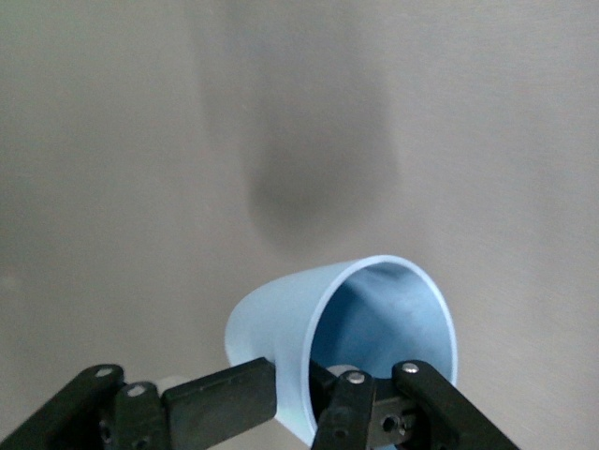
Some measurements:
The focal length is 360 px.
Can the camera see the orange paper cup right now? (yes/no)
no
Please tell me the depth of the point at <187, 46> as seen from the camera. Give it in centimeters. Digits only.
28.4
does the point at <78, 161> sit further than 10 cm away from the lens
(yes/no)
yes
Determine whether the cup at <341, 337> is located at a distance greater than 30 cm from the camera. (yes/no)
no
